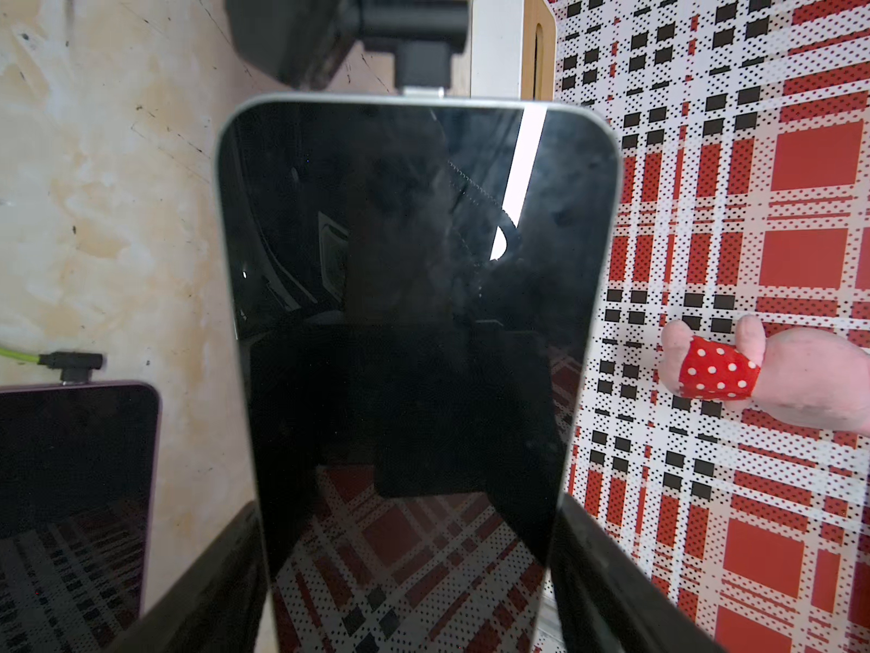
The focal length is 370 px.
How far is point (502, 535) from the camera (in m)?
0.081
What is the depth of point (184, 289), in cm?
20.9
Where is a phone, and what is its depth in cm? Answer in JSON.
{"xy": [47, 479], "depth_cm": 16.7}
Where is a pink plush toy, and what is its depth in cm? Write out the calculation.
Location: (811, 377)
Edges: (774, 416), (796, 327)
Apparent span = sqrt((796 - 774)^2 + (416 - 327)^2) = 92 px
Physical span ≈ 9.6 cm
Depth = focal length * physical span / apparent span = 370 * 9.6 / 92 = 38.6 cm
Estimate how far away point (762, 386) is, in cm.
40.6
